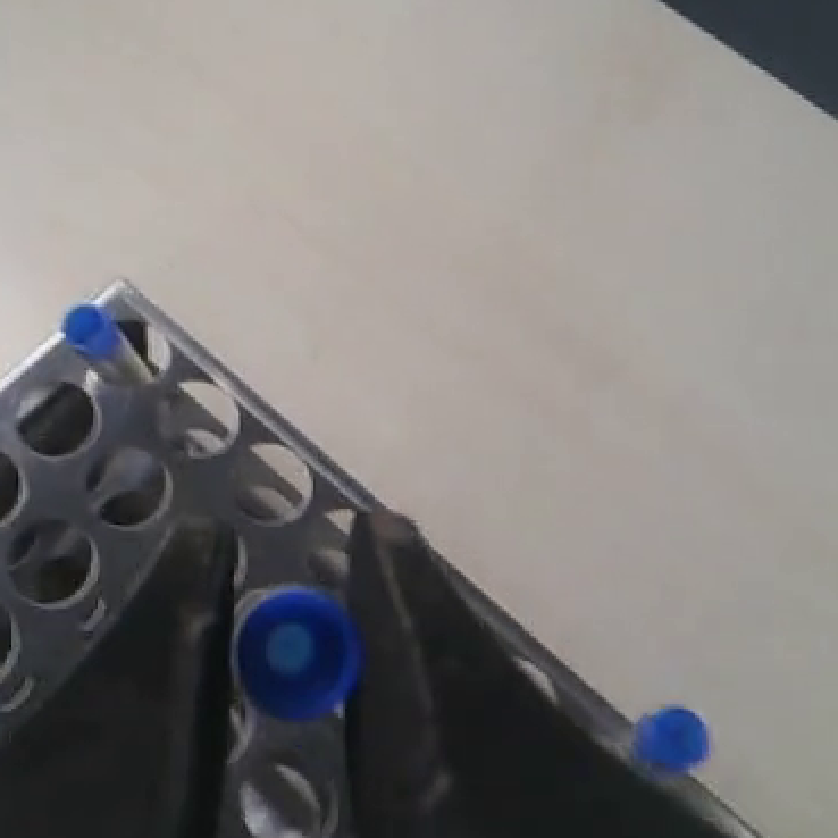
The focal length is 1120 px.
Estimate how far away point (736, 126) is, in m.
0.466
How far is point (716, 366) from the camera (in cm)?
41.2
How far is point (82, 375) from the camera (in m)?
0.297
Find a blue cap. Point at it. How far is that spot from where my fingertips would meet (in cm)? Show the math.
Where the fingertips would meet: pixel (293, 595), depth ≈ 12.0 cm
Blue cap: pixel (298, 652), depth ≈ 10.7 cm
Forward = object depth - fingertip depth = 10.7 - 12.0 = -1.3 cm
Right of the fingertips ≈ 0.1 cm
Down from the fingertips ≈ 0.2 cm
Total distance = √(forward² + right² + down²) = √((-1.3)² + 0.1² + 0.2²) = 1.3 cm
